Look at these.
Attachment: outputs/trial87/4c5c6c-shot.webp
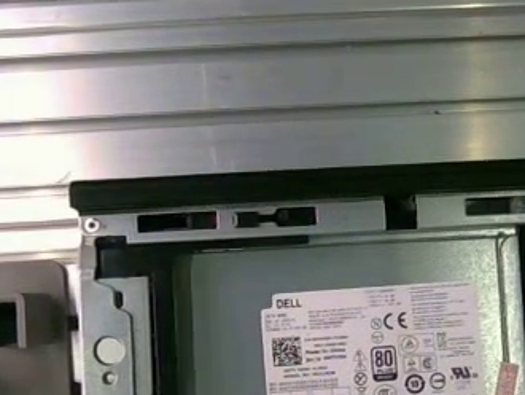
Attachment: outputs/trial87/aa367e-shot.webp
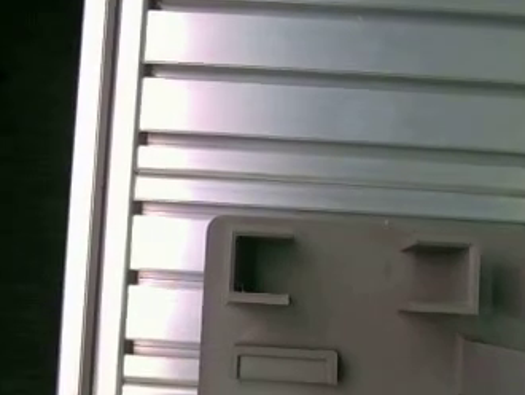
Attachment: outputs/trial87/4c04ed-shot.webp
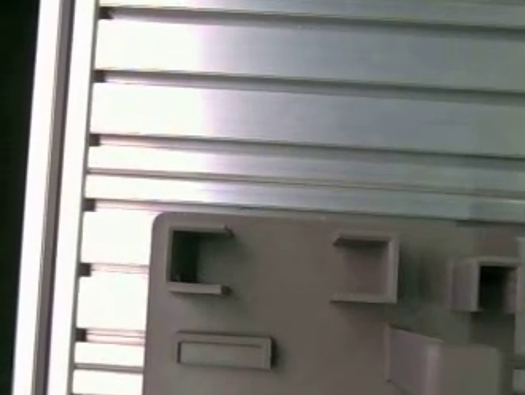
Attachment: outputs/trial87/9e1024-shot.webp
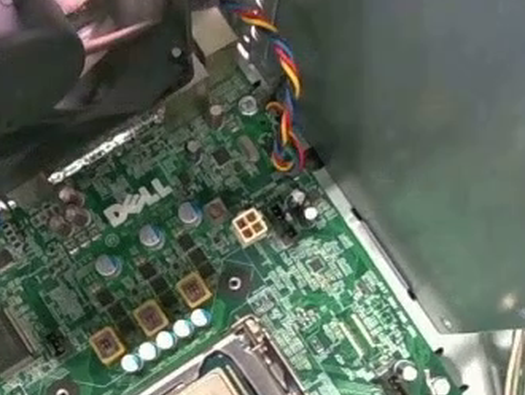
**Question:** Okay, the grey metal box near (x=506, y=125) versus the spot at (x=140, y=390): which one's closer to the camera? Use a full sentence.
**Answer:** Of the two, the grey metal box near (x=506, y=125) and the spot at (x=140, y=390), the one nearest the camera is the grey metal box near (x=506, y=125).

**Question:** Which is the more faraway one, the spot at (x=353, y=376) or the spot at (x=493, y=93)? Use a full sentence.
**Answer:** Given the spot at (x=353, y=376) and the spot at (x=493, y=93), the farther one from the lens is the spot at (x=353, y=376).

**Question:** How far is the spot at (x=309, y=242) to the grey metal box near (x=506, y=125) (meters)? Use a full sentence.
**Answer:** The straight-line distance between the spot at (x=309, y=242) and the grey metal box near (x=506, y=125) is 0.116 metres.

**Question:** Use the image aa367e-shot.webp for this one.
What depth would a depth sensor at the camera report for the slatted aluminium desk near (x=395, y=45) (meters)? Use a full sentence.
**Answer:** Seen from the camera, the slatted aluminium desk near (x=395, y=45) lies at a depth of 0.373 metres.

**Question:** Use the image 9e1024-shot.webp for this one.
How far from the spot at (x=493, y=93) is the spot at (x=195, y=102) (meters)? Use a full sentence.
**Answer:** Taking depth into account, the spot at (x=195, y=102) and the spot at (x=493, y=93) are 0.129 metres apart.

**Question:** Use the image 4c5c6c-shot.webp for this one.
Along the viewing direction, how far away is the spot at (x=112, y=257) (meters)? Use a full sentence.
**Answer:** The camera sees the spot at (x=112, y=257) at a depth of 0.210 metres.

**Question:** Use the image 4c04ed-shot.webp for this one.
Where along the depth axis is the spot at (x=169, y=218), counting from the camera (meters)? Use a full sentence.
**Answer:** The distance between the lens and the spot at (x=169, y=218) is 0.347 metres.

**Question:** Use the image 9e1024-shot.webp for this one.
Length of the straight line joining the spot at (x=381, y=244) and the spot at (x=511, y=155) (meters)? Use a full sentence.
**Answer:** The distance of the spot at (x=381, y=244) from the spot at (x=511, y=155) is about 0.113 metres.

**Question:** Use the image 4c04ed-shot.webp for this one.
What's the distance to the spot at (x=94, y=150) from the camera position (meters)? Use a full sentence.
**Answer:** The spot at (x=94, y=150) appears at a camera distance of 0.394 metres.

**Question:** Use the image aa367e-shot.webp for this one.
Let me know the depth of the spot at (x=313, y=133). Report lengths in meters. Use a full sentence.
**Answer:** The camera sees the spot at (x=313, y=133) at a depth of 0.367 metres.

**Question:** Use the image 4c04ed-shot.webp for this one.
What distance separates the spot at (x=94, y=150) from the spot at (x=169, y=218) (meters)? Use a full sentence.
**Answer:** The segment joining the spot at (x=94, y=150) and the spot at (x=169, y=218) has a length of 0.081 metres.

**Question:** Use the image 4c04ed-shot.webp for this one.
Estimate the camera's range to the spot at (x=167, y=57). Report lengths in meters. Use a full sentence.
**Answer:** The z-distance from the camera to the spot at (x=167, y=57) is 0.401 metres.

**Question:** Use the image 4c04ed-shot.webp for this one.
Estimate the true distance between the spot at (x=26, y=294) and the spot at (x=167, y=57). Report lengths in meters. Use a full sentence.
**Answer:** The vector from the spot at (x=26, y=294) to the spot at (x=167, y=57) has a length of 0.168 metres.

